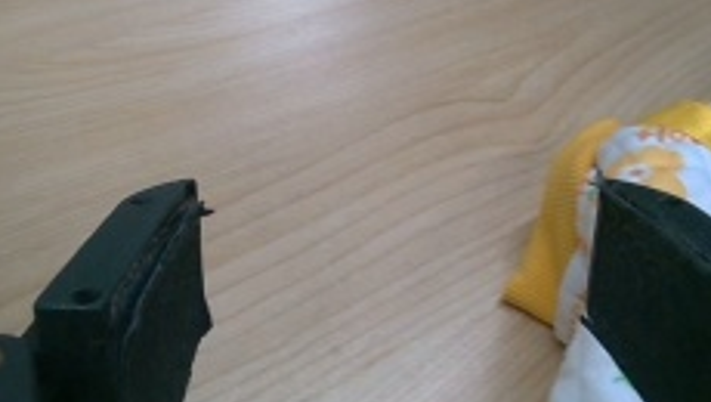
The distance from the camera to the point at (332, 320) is 21.3 cm.
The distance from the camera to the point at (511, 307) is 22.4 cm.
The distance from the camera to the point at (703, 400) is 7.8 cm.
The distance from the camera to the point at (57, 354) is 6.8 cm.
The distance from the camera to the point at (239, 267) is 22.1 cm.
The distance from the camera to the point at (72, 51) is 27.3 cm.
